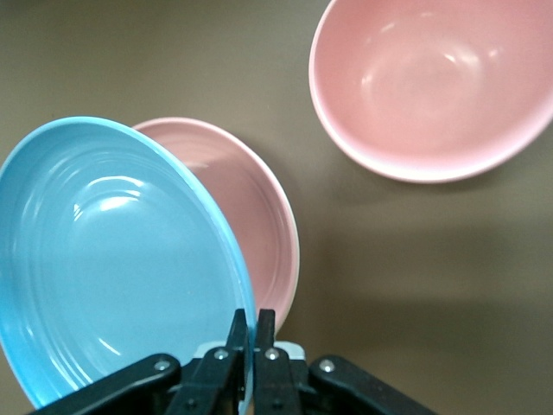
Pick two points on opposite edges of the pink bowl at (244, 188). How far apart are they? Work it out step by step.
True span ≈ 15.3 cm
Edge pixels: (181, 117), (296, 286)
Span in pixels = √((296 − 181)² + (286 − 117)²) = 204 px
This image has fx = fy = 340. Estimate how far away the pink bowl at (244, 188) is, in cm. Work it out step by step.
Distance from the camera = focal length × true span / span in pixels = 340 × 15.3 / 204 = 25.5 cm
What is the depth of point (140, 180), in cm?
18.1
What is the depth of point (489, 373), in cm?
22.7
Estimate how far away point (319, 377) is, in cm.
10.5
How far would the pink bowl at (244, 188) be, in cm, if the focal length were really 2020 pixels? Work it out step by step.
Distance from the camera = focal length × true span / span in pixels = 2020 × 15.3 / 204 = 151.5 cm
